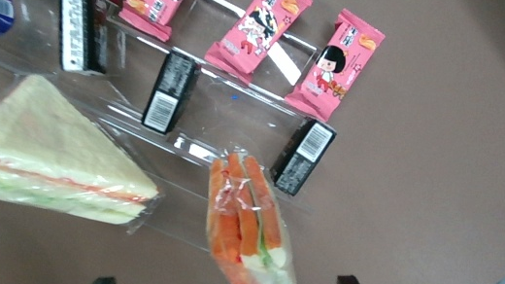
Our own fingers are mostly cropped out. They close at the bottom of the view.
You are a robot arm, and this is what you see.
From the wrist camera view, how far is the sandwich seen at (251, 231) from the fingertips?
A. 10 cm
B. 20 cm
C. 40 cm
A

